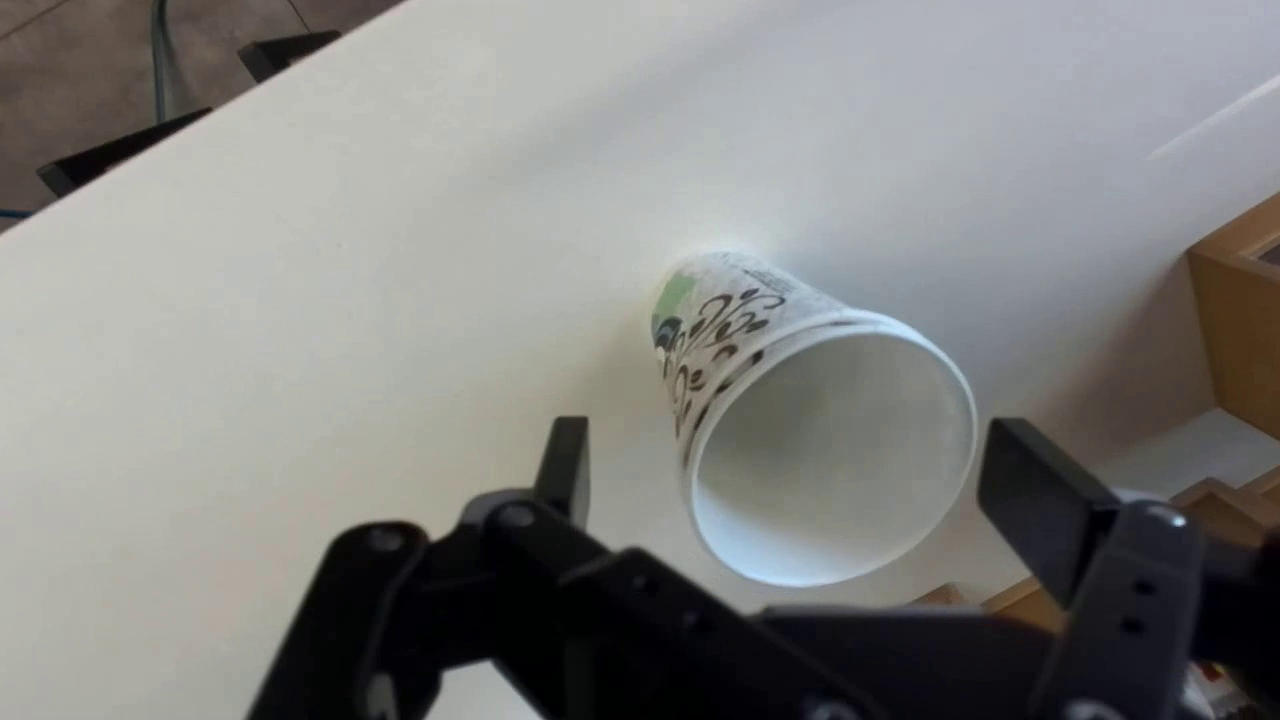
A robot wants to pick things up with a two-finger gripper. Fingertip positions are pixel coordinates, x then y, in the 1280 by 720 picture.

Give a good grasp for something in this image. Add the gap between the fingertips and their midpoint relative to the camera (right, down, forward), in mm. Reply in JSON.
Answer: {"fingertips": [[661, 468], [886, 297]], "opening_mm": 90, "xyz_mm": [40, 7, 235]}

